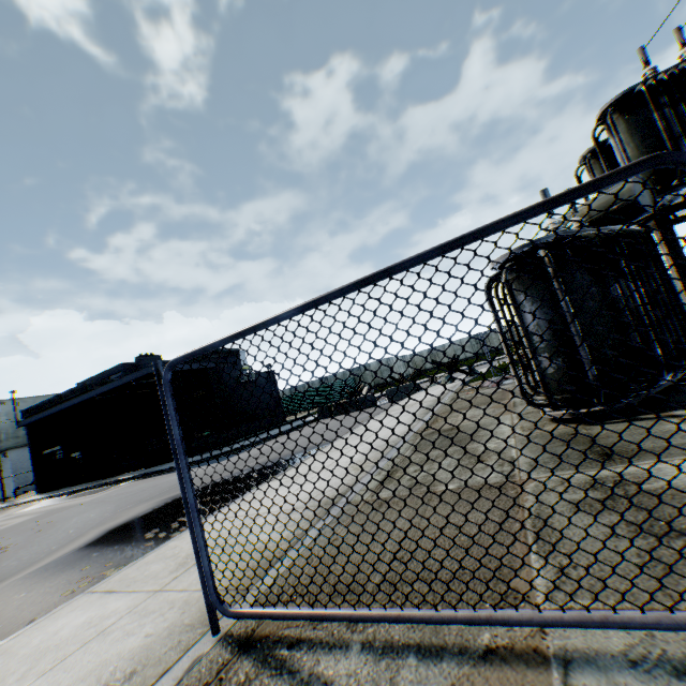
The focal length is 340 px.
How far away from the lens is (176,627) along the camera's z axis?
9.57ft

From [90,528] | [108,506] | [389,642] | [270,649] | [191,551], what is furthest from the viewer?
[108,506]

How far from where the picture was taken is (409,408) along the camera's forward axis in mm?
13445

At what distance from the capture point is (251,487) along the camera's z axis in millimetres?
8570

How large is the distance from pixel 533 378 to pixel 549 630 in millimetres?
5824

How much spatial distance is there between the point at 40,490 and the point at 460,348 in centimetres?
4841

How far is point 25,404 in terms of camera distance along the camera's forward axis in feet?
122

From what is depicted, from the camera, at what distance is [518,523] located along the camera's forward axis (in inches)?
118

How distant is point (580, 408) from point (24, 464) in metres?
49.3

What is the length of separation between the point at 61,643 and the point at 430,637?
352 cm

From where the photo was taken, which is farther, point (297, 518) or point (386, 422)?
point (386, 422)

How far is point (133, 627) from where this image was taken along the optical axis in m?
3.12

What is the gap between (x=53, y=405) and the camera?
90.0 feet

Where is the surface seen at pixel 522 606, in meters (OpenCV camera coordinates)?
(1.08, 1.59, 2.07)

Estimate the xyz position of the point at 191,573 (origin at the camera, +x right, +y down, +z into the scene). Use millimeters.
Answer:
(-1734, 2641, 3922)

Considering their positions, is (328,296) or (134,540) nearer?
(328,296)

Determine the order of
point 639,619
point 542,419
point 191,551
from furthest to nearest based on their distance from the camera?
point 542,419 → point 191,551 → point 639,619

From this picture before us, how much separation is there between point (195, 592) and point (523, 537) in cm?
316

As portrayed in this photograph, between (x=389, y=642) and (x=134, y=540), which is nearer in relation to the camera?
(x=389, y=642)

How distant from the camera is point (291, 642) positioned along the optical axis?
7.67 ft

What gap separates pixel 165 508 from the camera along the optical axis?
354 inches

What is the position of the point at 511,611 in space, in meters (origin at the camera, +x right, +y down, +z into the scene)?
(0.89, 1.41, 1.81)

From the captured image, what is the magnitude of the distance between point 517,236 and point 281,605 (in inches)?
127
